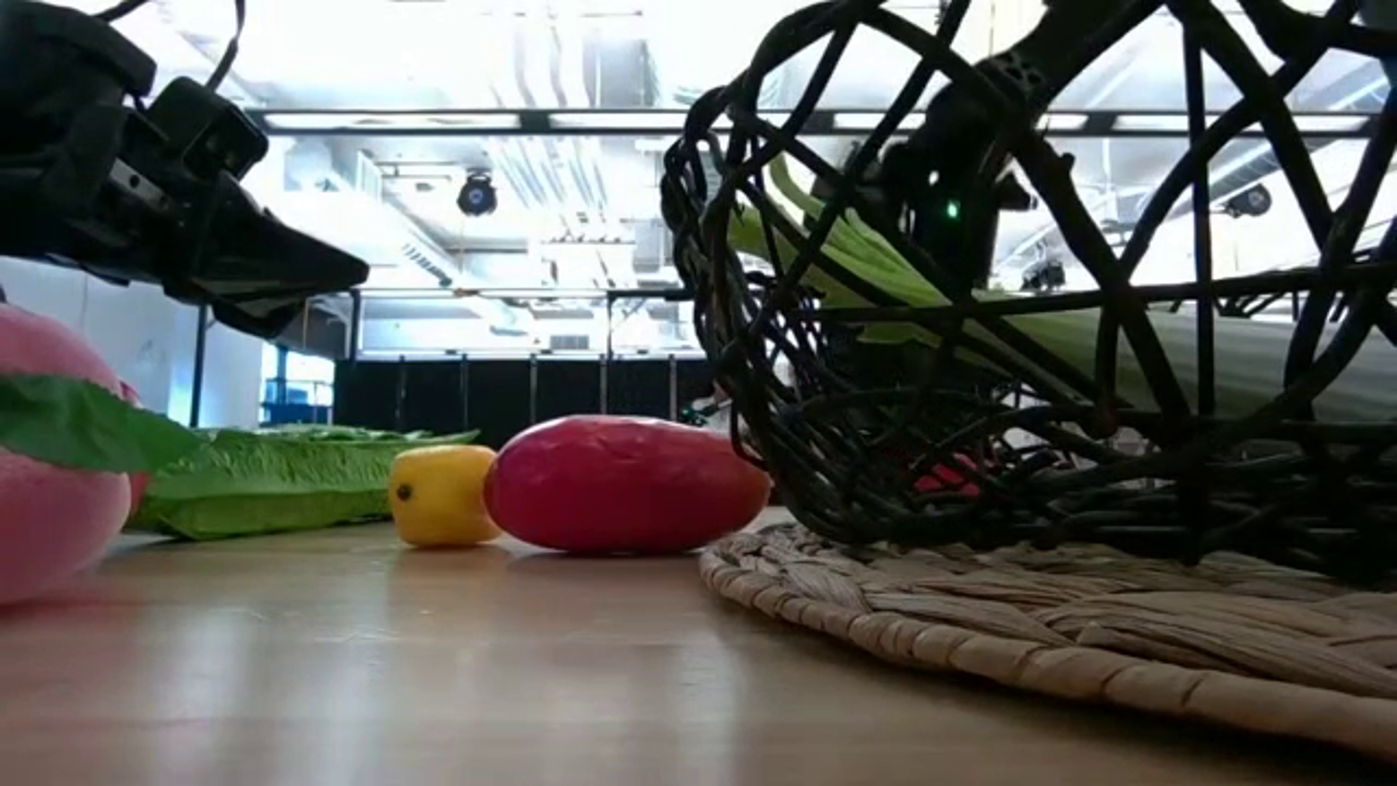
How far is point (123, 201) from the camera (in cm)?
33.1
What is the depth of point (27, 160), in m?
0.369
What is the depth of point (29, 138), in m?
0.390
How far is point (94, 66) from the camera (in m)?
0.385
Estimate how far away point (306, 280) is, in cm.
38.1
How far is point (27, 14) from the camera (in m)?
0.372
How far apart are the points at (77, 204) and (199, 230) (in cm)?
6.1
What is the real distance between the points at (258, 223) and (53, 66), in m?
0.134
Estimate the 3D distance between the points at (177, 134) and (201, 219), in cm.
6.1
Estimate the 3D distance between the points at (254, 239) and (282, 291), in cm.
3.1
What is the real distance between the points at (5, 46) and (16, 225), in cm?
9.6
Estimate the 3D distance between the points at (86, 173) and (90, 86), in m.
0.134
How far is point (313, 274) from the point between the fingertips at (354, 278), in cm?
2.0
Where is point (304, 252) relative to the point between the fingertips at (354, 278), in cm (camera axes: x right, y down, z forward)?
-2.2, -1.2, -1.0
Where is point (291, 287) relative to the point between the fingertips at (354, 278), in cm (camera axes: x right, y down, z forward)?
-2.7, 0.7, -1.4
